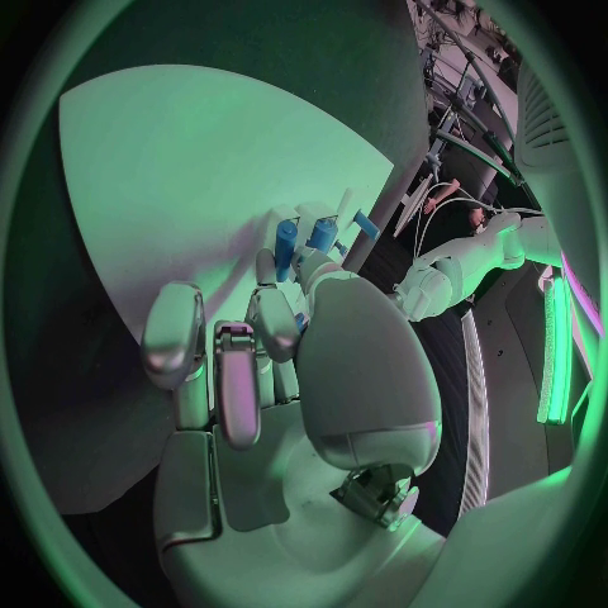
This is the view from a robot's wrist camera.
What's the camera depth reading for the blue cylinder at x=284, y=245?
The image puts the blue cylinder at x=284, y=245 at a depth of 4.5 inches.
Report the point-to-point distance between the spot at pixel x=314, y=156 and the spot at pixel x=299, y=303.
Straight-line distance, the spot at pixel x=314, y=156 to the spot at pixel x=299, y=303: 8.7 inches.
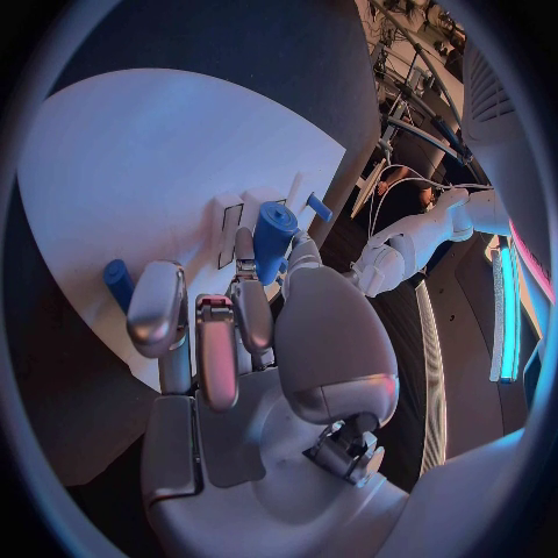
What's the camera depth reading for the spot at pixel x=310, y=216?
The image puts the spot at pixel x=310, y=216 at a depth of 12.0 inches.
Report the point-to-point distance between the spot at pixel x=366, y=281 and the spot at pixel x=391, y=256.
Straight-line distance, the spot at pixel x=366, y=281 to the spot at pixel x=391, y=256: 2.8 inches.
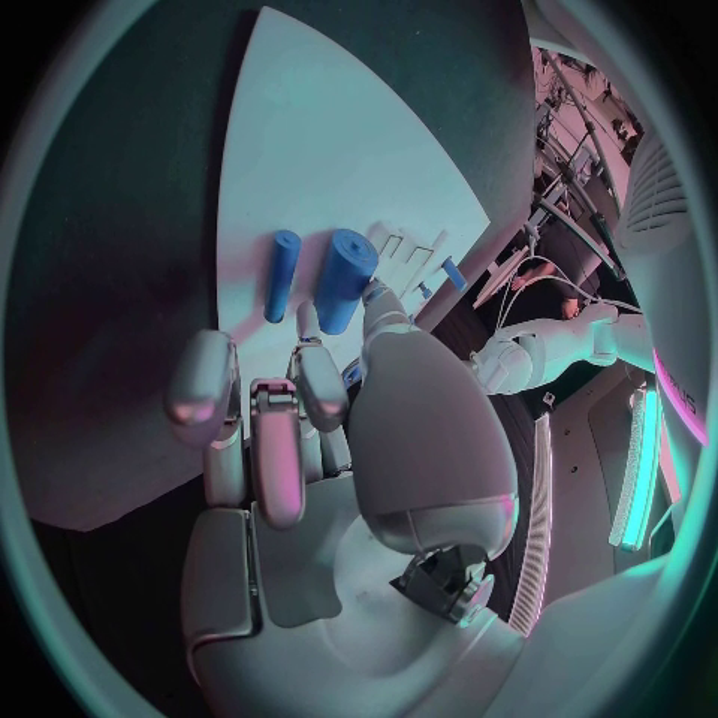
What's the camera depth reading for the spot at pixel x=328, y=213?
The image puts the spot at pixel x=328, y=213 at a depth of 4.2 inches.
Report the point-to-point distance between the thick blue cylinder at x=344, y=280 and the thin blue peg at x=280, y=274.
Straight-line distance, the thick blue cylinder at x=344, y=280 to the thin blue peg at x=280, y=274: 1.6 inches.
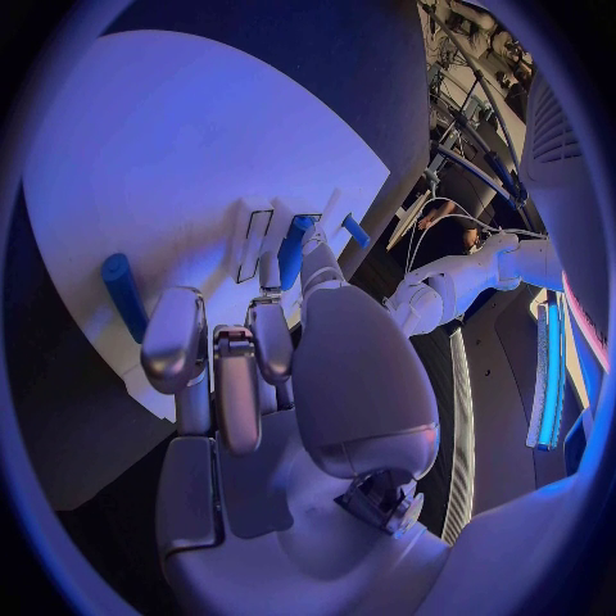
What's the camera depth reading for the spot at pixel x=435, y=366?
The image puts the spot at pixel x=435, y=366 at a depth of 64.5 inches.
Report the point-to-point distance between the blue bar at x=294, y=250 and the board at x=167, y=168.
Straight-line distance, the blue bar at x=294, y=250 to the board at x=167, y=168: 3.9 inches.
